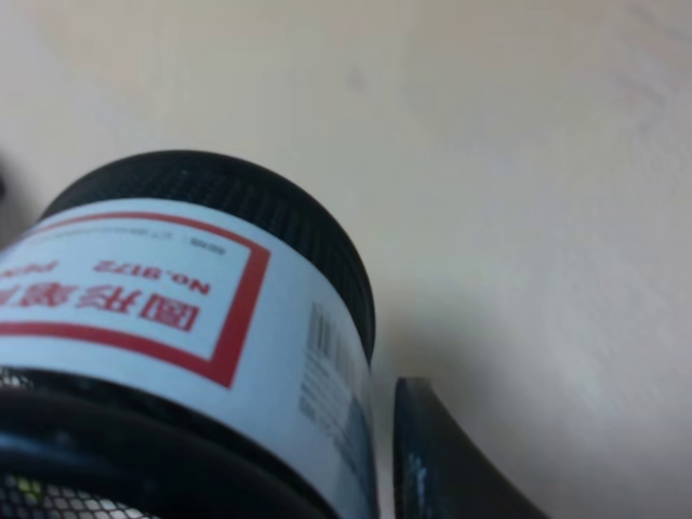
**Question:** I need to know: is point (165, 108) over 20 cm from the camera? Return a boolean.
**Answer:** true

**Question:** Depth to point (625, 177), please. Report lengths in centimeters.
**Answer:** 30.5 cm

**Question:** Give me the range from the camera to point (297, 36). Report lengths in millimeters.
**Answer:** 304 mm

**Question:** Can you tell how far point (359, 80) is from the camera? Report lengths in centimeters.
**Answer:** 30.4 cm

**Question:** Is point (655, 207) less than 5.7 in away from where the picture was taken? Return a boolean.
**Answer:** false

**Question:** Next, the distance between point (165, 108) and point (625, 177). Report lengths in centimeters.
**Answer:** 21.3 cm

